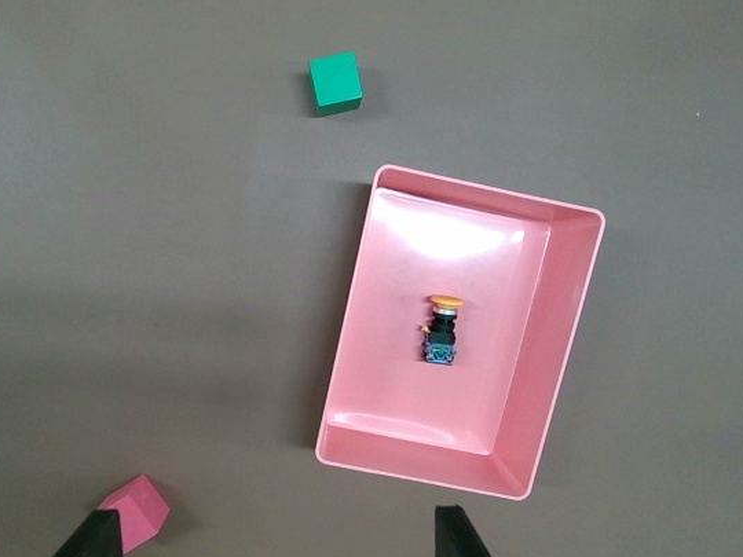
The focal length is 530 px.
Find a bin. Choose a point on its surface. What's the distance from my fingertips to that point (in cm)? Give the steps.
Where the fingertips would meet: pixel (279, 515), depth ≈ 16.4 cm
Bin: pixel (566, 334), depth ≈ 57.4 cm
Ahead = object depth - fingertip depth = 57.4 - 16.4 = 41.0 cm
Right of the fingertips ≈ 28.3 cm
Down from the fingertips ≈ -4.5 cm
Total distance = sqrt(ahead^2 + right^2 + down^2) = sqrt(41.0^2 + 28.3^2 + (-4.5)^2) = 50.0 cm
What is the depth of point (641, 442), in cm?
67.8
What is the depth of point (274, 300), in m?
0.655
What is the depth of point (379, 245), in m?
0.642
